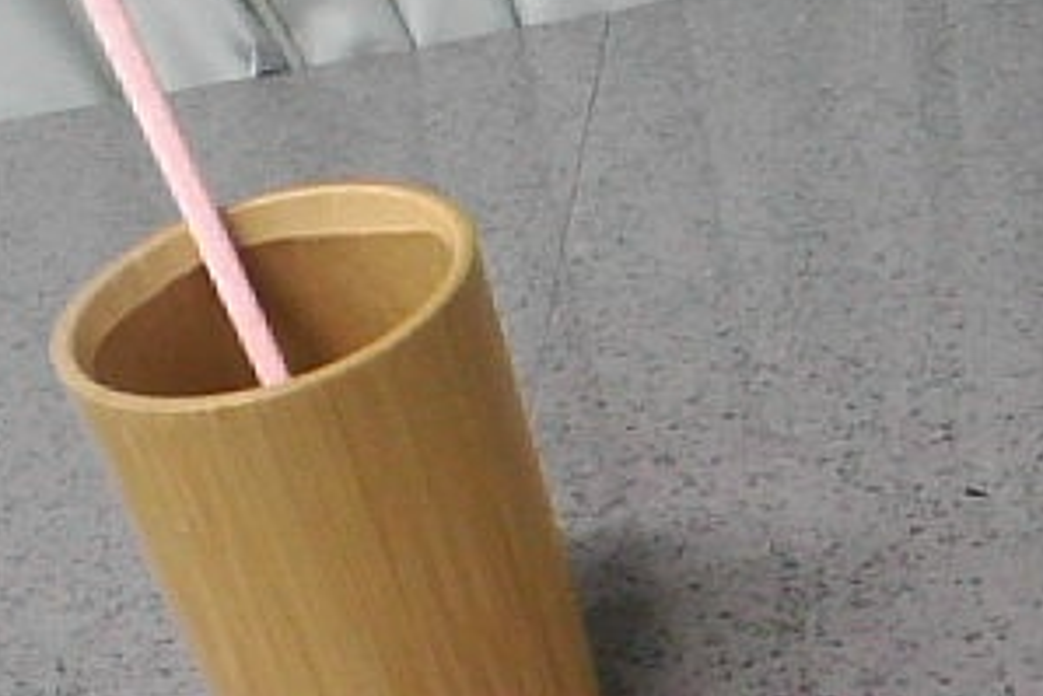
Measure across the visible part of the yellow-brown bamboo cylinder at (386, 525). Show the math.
Actual size ≈ 7.6 cm
Endpoints: (183, 621), (537, 454)
Size in the image = √((537 − 183)² + (621 − 454)²) = 391 px
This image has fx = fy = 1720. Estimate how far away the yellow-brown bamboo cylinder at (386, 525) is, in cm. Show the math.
Distance = focal length × actual size ÷ size in the image = 1720 × 7.6 ÷ 391 = 33.4 cm
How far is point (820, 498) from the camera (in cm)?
44.7
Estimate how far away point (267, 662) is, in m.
0.330
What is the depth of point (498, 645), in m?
0.338
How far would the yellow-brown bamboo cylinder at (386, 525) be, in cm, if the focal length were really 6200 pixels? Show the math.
Distance = focal length × actual size ÷ size in the image = 6200 × 7.6 ÷ 391 = 120.5 cm
